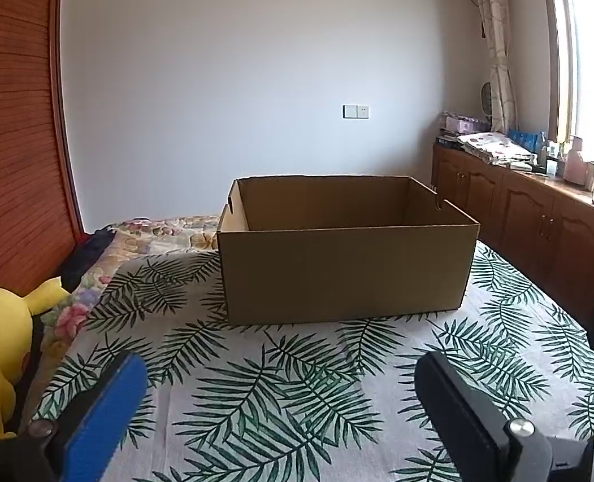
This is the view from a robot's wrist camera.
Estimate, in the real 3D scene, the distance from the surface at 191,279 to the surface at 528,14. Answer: 235.6 centimeters.
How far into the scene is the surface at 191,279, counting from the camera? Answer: 50.3 centimeters.
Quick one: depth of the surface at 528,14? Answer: 142.7 centimeters.
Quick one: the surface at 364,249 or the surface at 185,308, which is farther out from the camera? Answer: The surface at 185,308.
